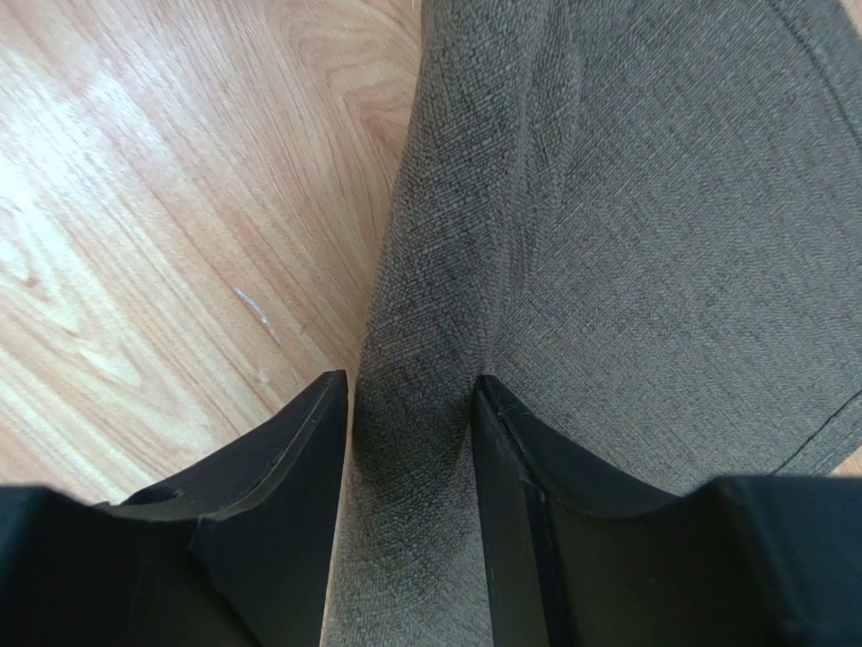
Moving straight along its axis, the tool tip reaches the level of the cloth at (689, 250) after 4.5 cm.
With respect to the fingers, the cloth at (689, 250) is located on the right.
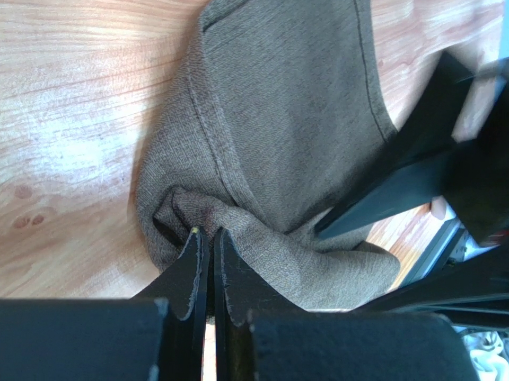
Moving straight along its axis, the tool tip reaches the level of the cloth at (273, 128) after 7.6 cm.
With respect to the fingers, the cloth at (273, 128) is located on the right.
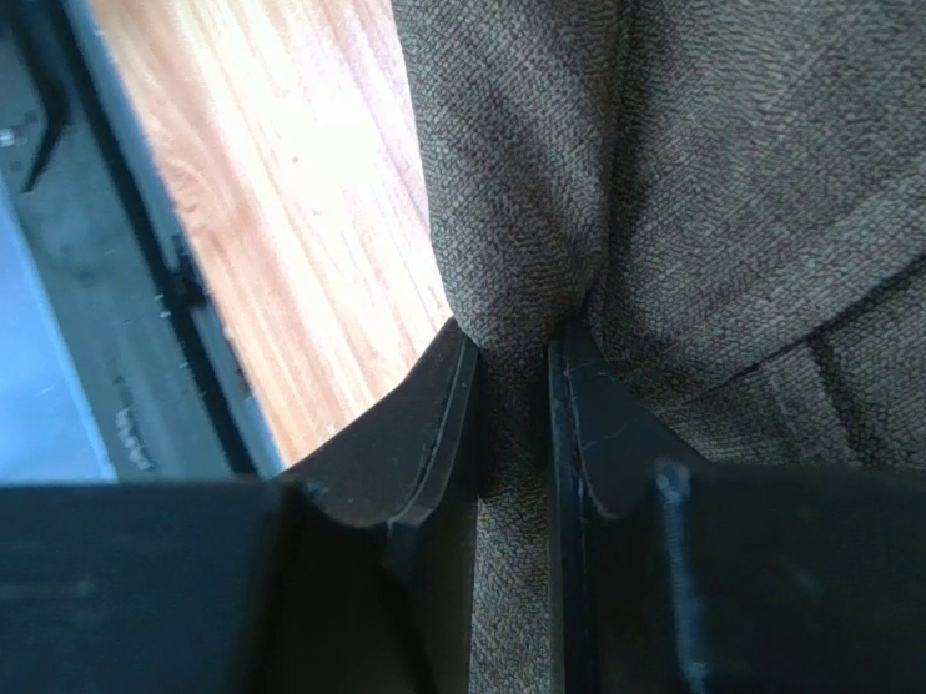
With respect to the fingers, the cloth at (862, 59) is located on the right.
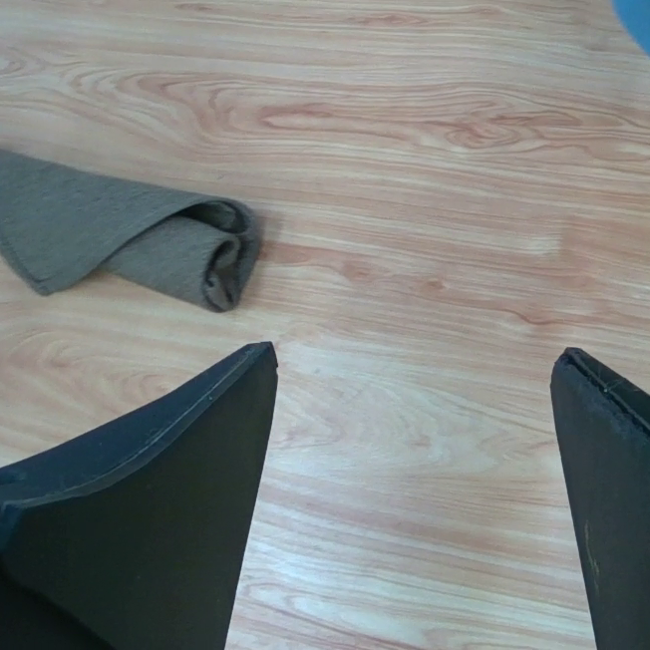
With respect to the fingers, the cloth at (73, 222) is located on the left.
